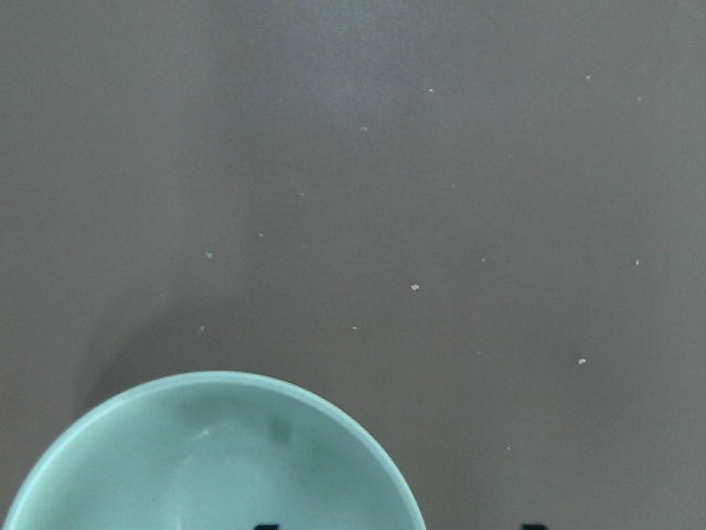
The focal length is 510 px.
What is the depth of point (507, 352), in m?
0.22
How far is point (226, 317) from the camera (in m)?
0.21
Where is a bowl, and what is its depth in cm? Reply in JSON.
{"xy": [200, 449], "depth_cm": 20.6}
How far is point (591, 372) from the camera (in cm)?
21.7
